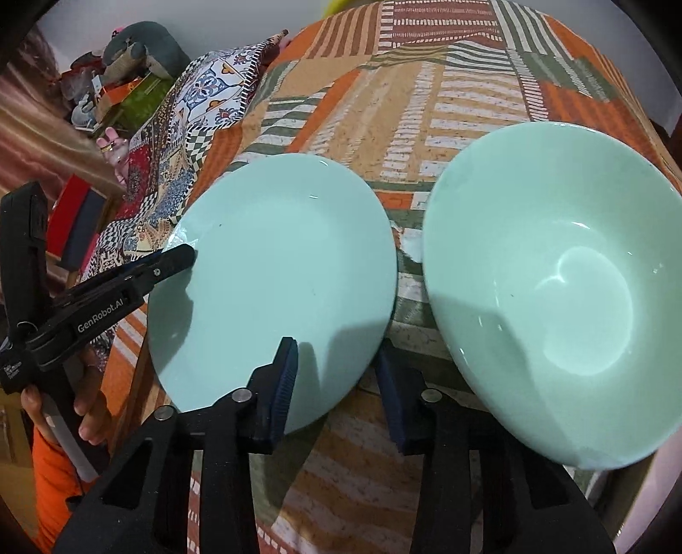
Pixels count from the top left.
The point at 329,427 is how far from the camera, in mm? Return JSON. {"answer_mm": 114}
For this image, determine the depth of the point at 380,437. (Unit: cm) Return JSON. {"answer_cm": 10.1}
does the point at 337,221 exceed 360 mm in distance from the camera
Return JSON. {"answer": false}
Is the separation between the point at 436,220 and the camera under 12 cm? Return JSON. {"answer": true}
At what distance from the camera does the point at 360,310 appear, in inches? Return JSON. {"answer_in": 4.8}
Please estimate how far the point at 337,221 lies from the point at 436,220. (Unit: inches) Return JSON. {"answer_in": 2.7}
